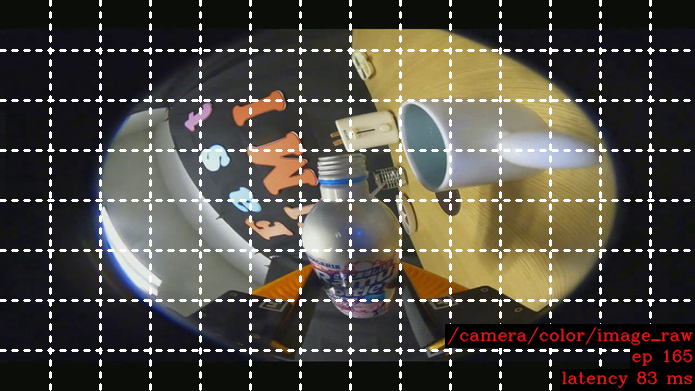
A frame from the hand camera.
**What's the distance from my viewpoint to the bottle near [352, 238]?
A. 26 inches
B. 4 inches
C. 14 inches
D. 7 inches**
B

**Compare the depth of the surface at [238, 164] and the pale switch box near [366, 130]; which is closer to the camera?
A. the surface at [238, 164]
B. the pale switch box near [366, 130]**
B

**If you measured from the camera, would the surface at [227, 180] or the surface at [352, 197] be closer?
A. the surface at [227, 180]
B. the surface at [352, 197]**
B

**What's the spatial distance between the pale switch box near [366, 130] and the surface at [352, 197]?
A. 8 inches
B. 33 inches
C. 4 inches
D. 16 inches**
D

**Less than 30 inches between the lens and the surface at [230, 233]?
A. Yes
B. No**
B

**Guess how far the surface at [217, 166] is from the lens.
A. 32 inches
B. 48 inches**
A

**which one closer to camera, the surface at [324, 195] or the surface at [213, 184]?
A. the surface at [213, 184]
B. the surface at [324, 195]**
B

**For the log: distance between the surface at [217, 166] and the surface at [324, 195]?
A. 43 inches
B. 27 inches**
A

